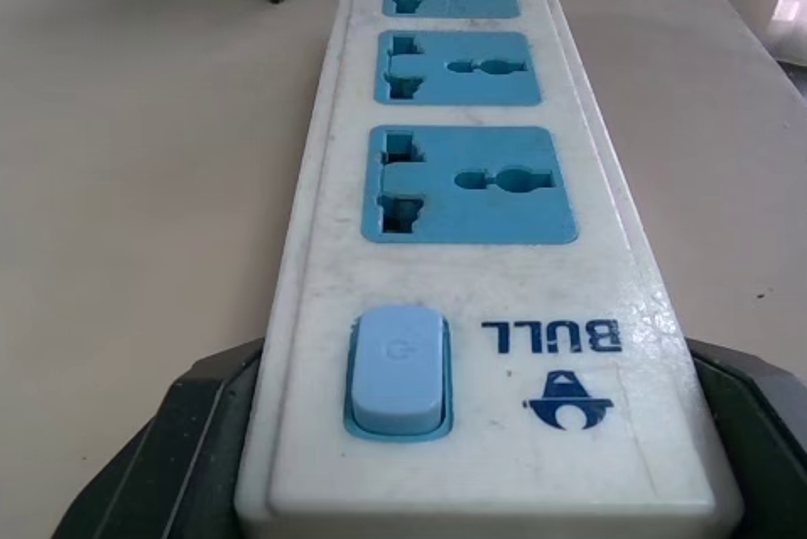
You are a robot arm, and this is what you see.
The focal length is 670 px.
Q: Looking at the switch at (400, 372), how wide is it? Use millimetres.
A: 11
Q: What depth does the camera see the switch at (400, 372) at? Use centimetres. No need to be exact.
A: 8
